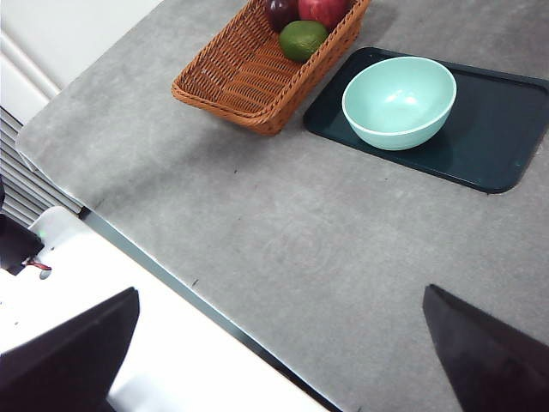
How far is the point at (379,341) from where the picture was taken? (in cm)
It's roughly 35.5 cm from the lens.
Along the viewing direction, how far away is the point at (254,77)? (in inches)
Somewhere near 23.7 in.
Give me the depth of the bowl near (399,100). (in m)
0.480 m, roughly.
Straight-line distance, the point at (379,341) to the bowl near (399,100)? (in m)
Around 0.288 m, point to point.
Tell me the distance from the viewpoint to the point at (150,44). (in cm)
76.7 cm or so.
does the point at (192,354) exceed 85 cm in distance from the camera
no
